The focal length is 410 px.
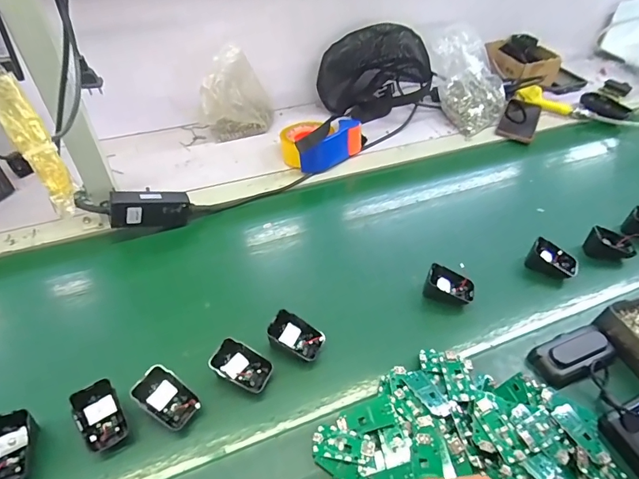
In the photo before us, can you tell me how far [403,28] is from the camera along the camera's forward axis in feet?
2.824

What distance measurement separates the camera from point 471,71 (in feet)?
3.012

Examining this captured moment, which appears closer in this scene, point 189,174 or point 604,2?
point 189,174

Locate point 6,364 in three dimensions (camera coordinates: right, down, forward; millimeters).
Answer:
(-419, 167, 548)

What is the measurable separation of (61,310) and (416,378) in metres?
0.524

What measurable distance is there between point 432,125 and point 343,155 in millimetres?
270

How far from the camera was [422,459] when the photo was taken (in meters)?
0.417

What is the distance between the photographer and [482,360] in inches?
21.15

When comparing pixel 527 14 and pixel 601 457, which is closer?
pixel 601 457

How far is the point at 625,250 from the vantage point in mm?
653

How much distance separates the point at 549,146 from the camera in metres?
1.014

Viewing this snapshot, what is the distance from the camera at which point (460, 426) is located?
0.445m

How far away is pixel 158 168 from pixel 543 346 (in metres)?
0.710

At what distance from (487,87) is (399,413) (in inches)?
30.01

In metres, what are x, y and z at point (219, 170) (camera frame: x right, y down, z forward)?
(-0.194, -0.135, 0.796)

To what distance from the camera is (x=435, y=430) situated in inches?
17.16

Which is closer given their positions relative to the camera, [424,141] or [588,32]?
[424,141]

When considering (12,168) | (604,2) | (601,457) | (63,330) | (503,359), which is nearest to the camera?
(601,457)

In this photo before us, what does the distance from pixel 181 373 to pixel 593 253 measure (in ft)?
2.153

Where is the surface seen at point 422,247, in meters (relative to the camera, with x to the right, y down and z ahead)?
(0.170, 0.014, 0.678)

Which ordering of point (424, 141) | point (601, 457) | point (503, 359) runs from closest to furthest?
point (601, 457) → point (503, 359) → point (424, 141)

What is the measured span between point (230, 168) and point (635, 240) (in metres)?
0.712

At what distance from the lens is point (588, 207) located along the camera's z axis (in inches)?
38.52
